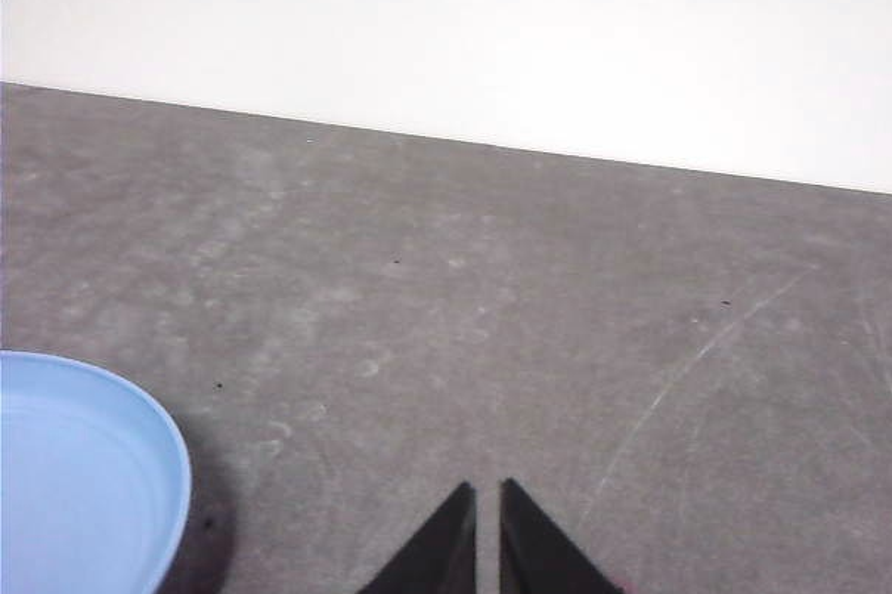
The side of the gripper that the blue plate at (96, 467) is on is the left.
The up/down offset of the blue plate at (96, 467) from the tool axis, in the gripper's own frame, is 70 mm down.
